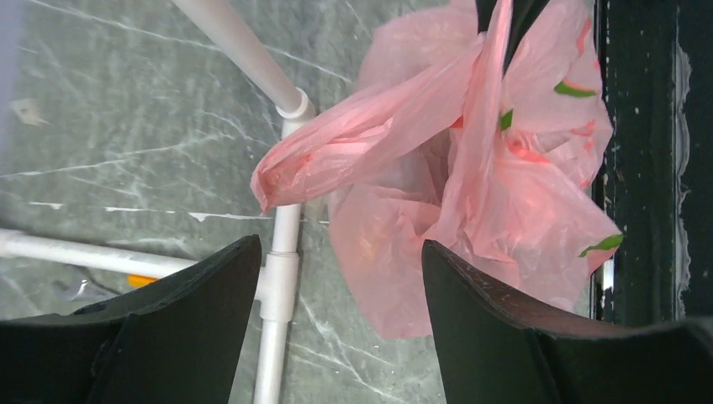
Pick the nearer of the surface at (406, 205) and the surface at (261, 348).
the surface at (406, 205)
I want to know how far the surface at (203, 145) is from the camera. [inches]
16.8 inches
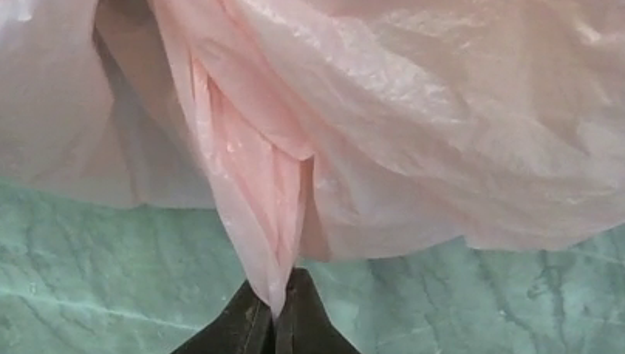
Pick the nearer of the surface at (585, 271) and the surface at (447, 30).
the surface at (447, 30)
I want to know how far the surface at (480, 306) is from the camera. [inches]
9.0 inches
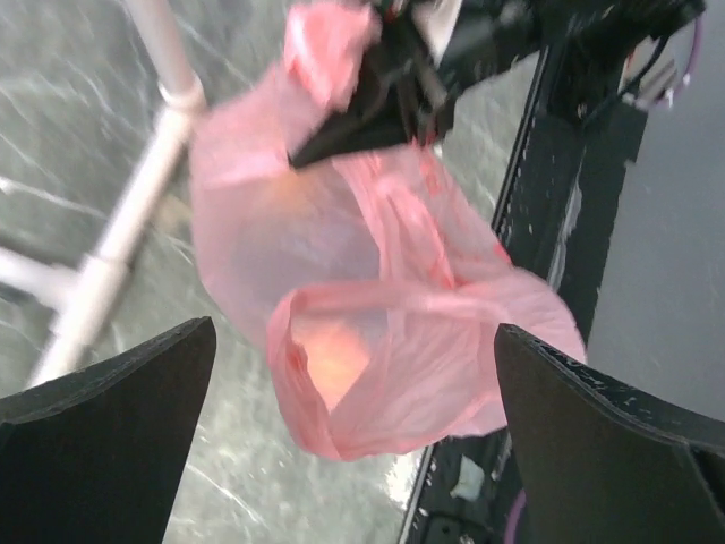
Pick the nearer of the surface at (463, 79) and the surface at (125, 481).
the surface at (125, 481)
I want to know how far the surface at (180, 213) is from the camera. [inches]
17.1 inches
